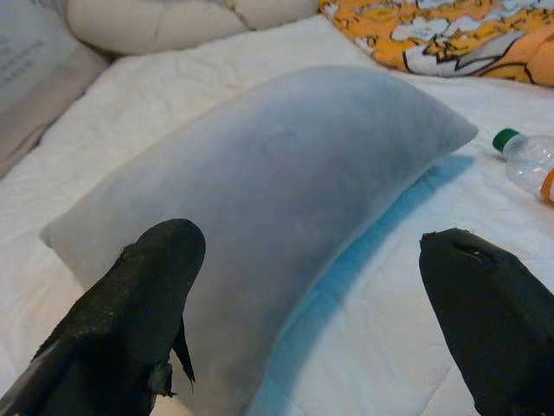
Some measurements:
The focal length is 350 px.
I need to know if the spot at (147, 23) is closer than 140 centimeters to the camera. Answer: Yep.
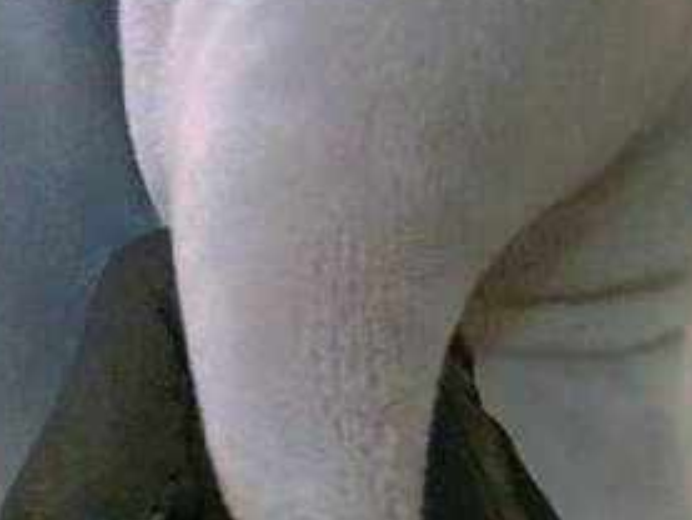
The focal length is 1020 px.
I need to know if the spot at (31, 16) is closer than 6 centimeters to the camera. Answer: Nope.
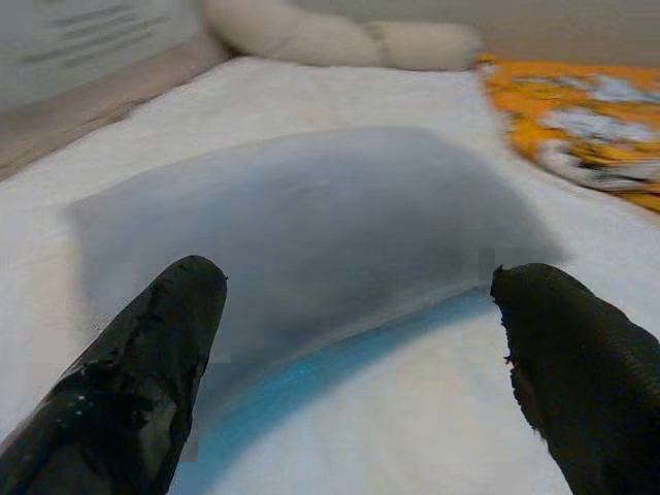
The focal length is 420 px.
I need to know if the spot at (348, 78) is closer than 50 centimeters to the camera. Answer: Nope.
